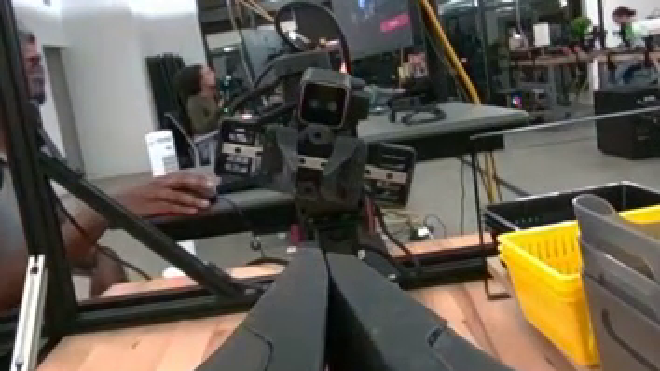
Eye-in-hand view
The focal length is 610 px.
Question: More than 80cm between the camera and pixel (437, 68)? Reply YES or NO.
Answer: YES

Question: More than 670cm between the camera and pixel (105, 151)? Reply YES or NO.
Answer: NO

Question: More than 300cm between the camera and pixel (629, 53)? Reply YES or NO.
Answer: YES

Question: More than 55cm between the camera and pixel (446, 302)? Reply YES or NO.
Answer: YES

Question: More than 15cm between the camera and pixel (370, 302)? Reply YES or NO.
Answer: NO

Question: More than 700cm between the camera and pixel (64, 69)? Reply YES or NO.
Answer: NO

